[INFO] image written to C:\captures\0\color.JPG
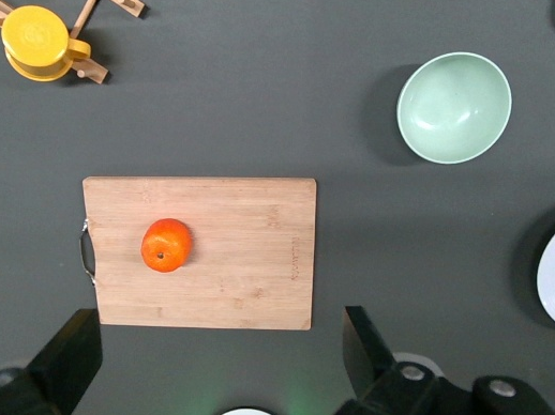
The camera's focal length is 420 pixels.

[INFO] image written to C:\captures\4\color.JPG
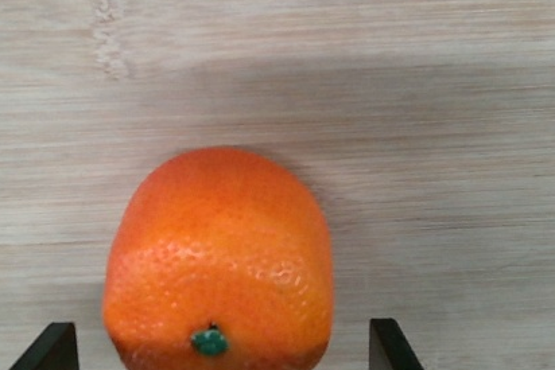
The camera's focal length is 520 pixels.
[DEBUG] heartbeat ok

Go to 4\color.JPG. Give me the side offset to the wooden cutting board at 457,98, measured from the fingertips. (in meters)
0.07 meters right

